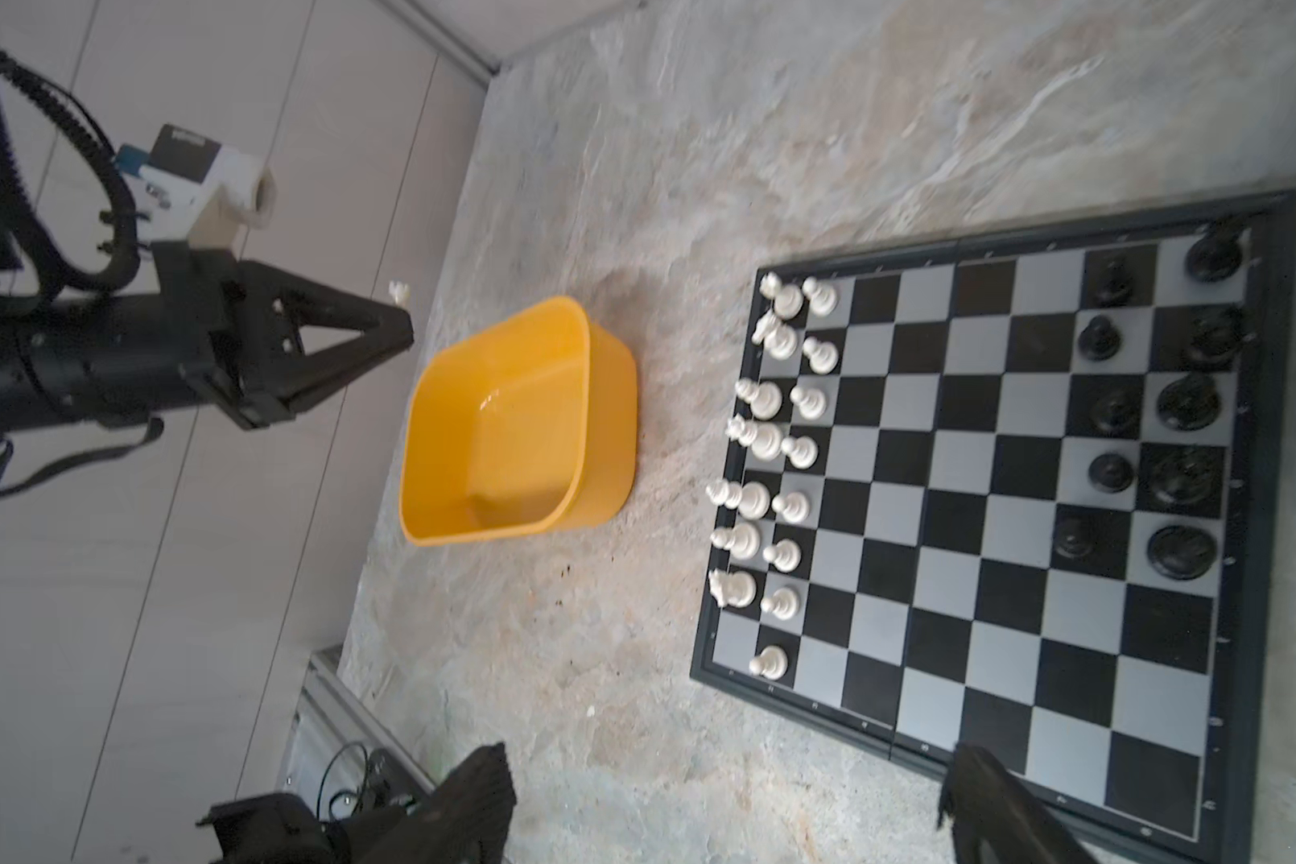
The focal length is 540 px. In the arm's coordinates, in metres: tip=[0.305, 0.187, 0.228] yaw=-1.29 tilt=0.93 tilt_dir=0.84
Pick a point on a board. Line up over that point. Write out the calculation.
Board: at (954, 637)
Where the gripper would land: (964, 688)
Gap right in the image ≈ -0.001 m
Gap up in the image ≈ 0.021 m
Image right, in the arm's axes = (cos(yaw), sin(yaw)) = (cos(-1.29), sin(-1.29)) = (0.277, -0.961)
Image up, in the arm's axes = (-sin(yaw), cos(yaw)) = (0.961, 0.277)
Move = gap right × image right + gap up × image up = -0.001 × (0.277, -0.961) + 0.021 × (0.961, 0.277) = (0.020, 0.007) m
Target = tip + move = (0.305, 0.187) + (0.020, 0.007) = (0.325, 0.194) m
Distance to move = √(0.020² + 0.007²) = 0.021 m
Lined up before moving (within 0.02 m)? 0.021 ≥ 0.02, so no
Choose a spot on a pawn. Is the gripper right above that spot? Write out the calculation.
Pawn: at (771, 663)
Where the gripper would land: (964, 688)
Gap right in the image ≈ -0.096 m
Gap up in the image ≈ 0.009 m
Image right, in the arm's axes = (cos(yaw), sin(yaw)) = (cos(-1.29), sin(-1.29)) = (0.277, -0.961)
Image up, in the arm's axes = (-sin(yaw), cos(yaw)) = (0.961, 0.277)
Move = gap right × image right + gap up × image up = -0.096 × (0.277, -0.961) + 0.009 × (0.961, 0.277) = (-0.018, 0.095) m
Target = tip + move = (0.305, 0.187) + (-0.018, 0.095) = (0.287, 0.282) m
Distance to move = √((-0.018)² + 0.095²) = 0.097 m
Lined up (within 0.02 m)? 0.097 ≥ 0.02, so no
